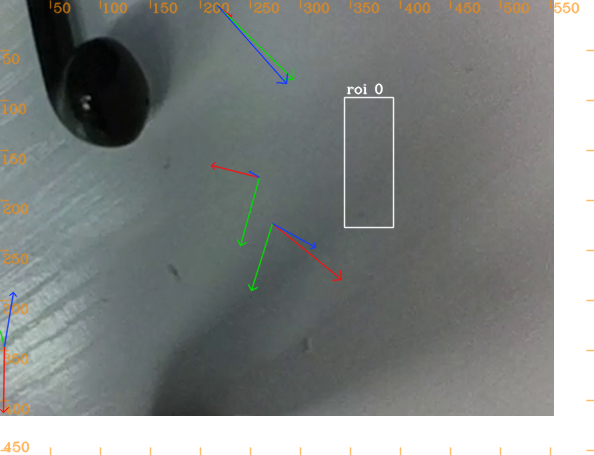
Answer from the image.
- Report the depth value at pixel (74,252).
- Maybe 92 millimeters.
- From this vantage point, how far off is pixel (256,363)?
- About 101 millimeters.
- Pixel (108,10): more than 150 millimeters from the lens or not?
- No.
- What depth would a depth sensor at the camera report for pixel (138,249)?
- 93 millimeters from the camera.
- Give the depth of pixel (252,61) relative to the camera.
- Its depth is about 89 millimeters.
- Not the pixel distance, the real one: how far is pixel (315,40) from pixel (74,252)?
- ~55 millimeters
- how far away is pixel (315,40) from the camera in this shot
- Pixel (315,40) sits about 90 millimeters away.
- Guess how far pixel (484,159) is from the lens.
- Looks like 98 millimeters.
